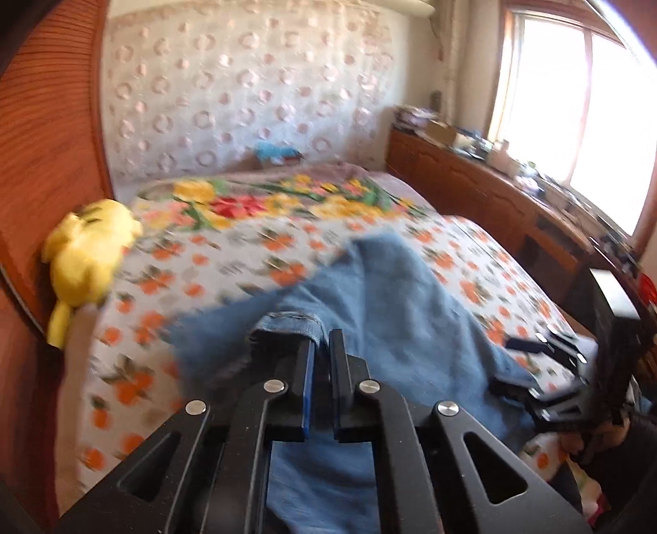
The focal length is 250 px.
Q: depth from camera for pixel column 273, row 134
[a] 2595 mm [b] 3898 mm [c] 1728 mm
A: c
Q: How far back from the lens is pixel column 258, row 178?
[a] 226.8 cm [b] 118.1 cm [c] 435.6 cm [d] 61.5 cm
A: b
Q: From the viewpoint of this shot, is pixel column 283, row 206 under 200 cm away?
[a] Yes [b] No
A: a
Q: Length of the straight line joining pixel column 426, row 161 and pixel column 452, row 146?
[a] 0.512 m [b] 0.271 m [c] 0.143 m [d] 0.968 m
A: b
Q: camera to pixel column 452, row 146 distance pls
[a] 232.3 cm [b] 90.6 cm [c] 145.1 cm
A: c
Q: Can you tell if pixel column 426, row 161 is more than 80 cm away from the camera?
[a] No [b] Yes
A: b
